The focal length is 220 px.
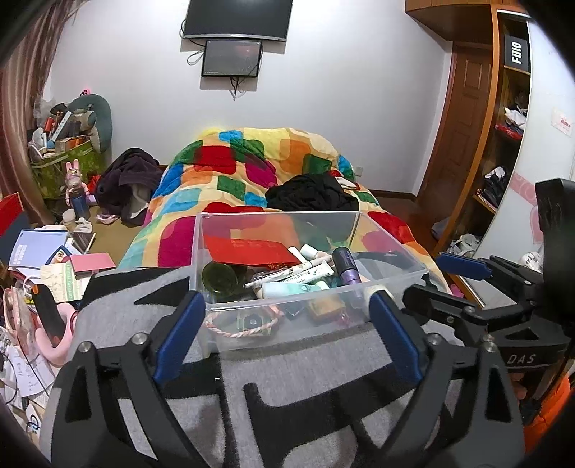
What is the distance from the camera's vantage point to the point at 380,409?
14.1 centimetres

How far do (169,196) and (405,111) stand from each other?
83.75 inches

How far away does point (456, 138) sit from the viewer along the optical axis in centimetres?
154.1

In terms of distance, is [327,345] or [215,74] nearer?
[327,345]

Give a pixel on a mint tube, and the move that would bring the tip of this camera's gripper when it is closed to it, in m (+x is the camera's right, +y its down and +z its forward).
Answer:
[288,287], offset (0.001, 0.027, 0.112)

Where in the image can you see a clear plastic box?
(391, 252)

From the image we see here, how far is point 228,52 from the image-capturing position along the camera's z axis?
108.9 centimetres

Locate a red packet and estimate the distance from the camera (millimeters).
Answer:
(251,250), 265 millimeters

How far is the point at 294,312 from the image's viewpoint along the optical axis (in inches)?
7.02

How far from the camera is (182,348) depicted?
7.3cm

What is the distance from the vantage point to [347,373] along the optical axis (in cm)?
17.9

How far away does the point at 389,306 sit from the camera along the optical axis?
0.09 metres

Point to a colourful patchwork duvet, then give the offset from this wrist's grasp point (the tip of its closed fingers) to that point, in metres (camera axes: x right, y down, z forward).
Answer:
[251,169], offset (-0.135, -0.266, 0.650)

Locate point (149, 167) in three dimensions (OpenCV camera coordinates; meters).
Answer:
(-0.586, -0.277, 0.776)

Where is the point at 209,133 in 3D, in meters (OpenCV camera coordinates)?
(-0.596, -0.751, 1.484)

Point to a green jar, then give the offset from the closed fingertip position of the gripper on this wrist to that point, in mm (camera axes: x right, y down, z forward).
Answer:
(218, 277), offset (-73, 13, 93)

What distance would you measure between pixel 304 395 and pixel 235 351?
0.08 metres

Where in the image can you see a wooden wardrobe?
(503, 143)

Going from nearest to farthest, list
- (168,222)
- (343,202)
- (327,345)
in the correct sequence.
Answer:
(327,345) → (168,222) → (343,202)

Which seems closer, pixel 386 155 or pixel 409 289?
pixel 409 289

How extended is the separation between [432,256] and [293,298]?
5.304 feet

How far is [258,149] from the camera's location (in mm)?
830

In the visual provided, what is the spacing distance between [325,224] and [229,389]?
0.854ft
